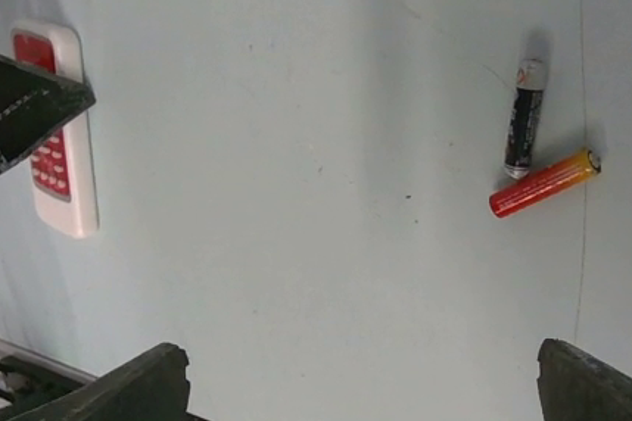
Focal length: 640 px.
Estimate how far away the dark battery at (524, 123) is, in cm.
22.4
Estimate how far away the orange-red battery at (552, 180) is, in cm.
23.3
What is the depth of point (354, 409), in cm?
34.6
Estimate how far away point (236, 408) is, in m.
0.409
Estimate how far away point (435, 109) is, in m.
0.256
